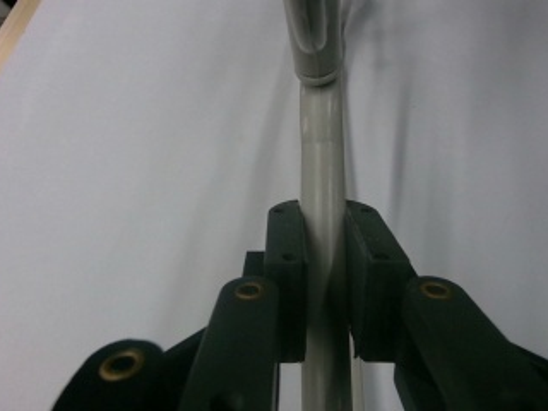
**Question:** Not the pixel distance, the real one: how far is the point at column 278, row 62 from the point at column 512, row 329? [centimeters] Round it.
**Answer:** 22 cm

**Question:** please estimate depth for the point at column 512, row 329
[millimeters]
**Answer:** The camera is 160 mm from the point at column 512, row 329.

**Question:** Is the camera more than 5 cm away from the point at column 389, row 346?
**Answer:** yes

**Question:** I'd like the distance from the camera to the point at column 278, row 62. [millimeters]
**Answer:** The point at column 278, row 62 sits about 275 mm away.

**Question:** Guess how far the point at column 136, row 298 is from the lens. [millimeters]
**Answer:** Around 229 mm.

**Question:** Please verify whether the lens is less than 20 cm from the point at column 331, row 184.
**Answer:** yes

